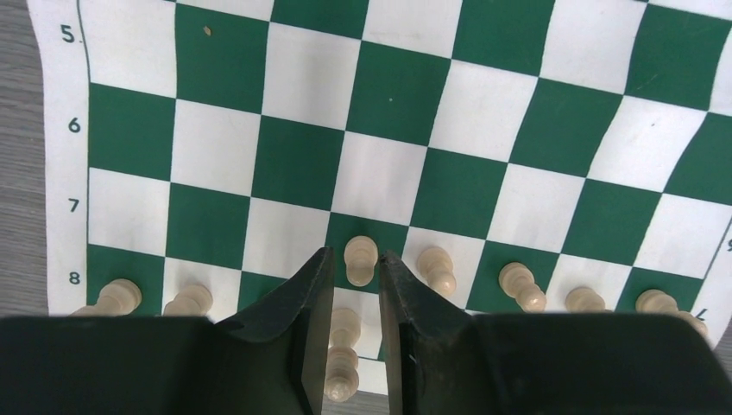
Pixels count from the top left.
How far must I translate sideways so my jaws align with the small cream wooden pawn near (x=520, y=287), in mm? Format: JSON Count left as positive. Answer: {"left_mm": -73}
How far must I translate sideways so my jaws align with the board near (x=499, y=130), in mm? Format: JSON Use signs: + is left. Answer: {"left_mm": -63}
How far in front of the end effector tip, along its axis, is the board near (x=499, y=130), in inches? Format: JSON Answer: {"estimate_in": 1.9}
